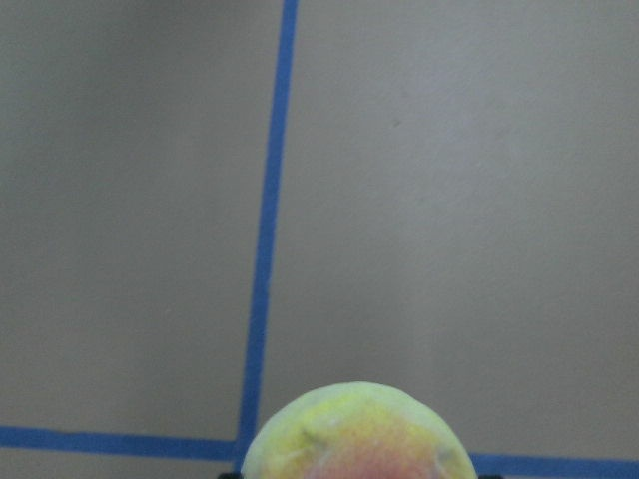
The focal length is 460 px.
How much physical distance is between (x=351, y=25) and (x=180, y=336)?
0.734 ft

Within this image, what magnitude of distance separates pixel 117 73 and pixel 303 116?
123 millimetres

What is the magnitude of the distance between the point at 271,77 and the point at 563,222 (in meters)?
0.198

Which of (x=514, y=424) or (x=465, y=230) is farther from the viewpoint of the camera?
(x=465, y=230)

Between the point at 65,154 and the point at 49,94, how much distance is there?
0.045 m

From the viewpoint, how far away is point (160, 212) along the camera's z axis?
26.9cm

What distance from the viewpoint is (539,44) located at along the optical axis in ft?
0.983

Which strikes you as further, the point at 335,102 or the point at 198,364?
the point at 335,102

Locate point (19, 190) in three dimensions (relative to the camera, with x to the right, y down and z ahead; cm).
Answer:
(-17.8, -2.8, 27.3)

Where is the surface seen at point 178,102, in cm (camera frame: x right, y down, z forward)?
(-8.9, -8.5, 28.9)

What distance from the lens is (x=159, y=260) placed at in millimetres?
262

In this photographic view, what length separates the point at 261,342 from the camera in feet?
0.819

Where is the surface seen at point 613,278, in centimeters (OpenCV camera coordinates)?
(16.6, 2.3, 25.9)

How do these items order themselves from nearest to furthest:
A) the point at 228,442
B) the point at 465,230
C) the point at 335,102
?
1. the point at 228,442
2. the point at 465,230
3. the point at 335,102

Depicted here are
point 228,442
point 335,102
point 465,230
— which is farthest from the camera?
point 335,102

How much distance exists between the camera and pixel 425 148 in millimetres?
280

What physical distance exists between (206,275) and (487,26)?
0.794 ft

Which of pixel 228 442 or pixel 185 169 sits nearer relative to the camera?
pixel 228 442

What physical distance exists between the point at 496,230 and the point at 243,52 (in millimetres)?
194

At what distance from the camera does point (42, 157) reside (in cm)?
27.9

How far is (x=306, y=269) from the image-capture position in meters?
0.260

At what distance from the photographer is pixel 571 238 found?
0.265 meters

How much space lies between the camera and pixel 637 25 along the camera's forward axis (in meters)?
0.304
